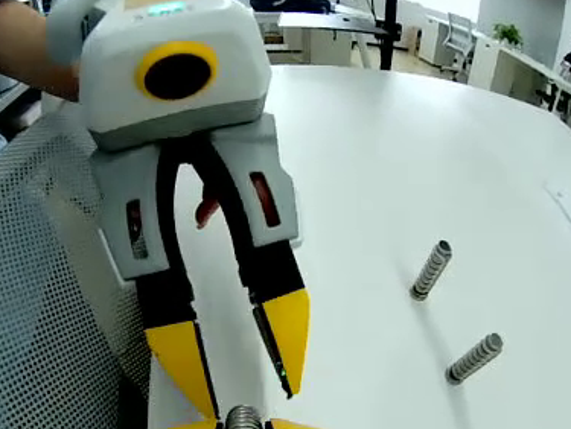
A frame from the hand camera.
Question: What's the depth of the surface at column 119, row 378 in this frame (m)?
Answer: 0.195 m

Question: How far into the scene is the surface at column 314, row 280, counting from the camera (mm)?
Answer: 256 mm

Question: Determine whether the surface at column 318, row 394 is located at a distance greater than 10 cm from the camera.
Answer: Yes

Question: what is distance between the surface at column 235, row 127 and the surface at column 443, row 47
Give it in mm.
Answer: 4618 mm

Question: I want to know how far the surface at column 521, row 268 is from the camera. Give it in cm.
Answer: 27.9 cm

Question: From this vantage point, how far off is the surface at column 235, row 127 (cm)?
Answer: 14.2 cm

